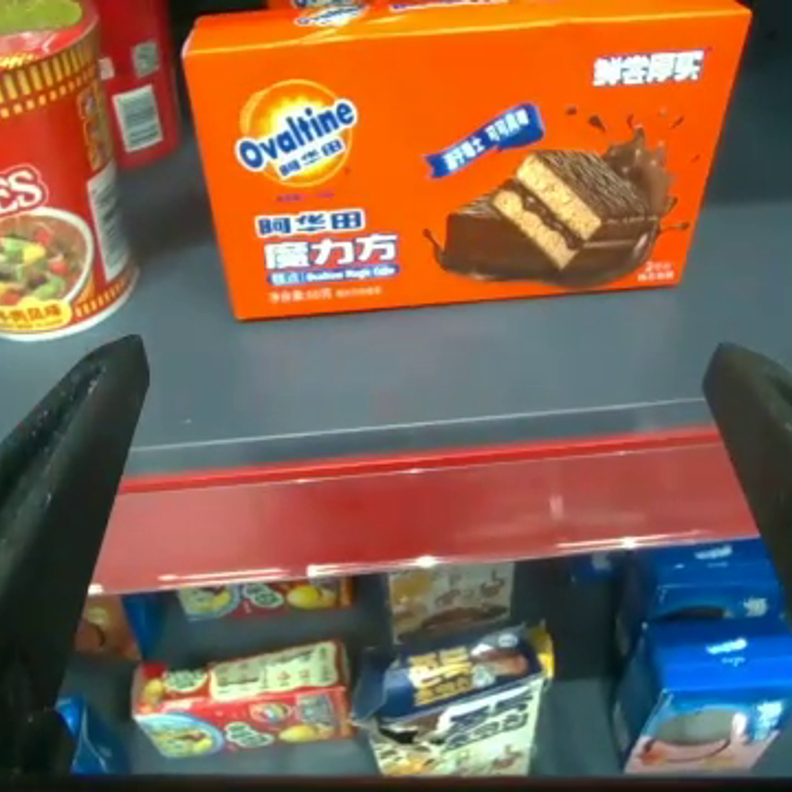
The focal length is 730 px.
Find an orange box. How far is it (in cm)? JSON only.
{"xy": [460, 146], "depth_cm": 23.8}
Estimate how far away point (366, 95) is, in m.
0.225
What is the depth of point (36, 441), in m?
0.094
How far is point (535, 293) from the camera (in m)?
0.281
